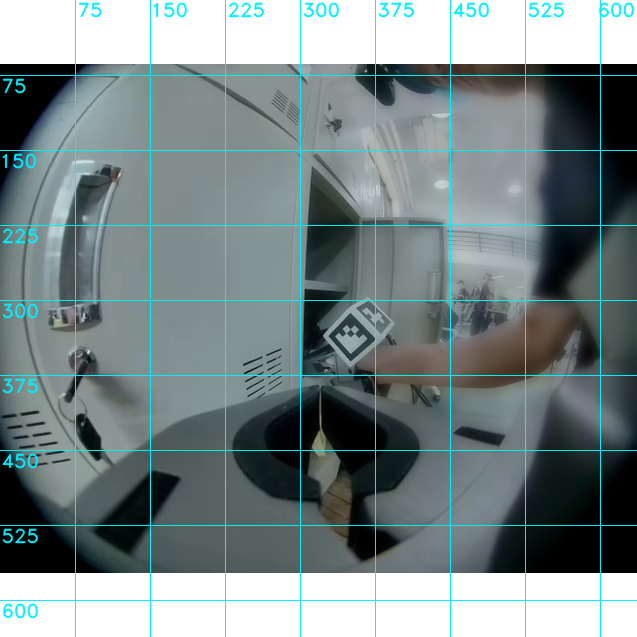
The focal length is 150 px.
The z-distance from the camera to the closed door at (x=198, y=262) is 3.9 inches.
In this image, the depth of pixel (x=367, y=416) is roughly 2.4 inches.
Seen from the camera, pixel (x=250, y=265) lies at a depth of 5.8 inches.
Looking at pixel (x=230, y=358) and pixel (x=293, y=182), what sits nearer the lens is pixel (x=230, y=358).
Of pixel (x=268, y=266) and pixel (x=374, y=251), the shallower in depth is pixel (x=268, y=266).
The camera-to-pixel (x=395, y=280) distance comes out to 15.7 inches.
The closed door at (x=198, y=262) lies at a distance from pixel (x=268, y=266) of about 3.2 inches.
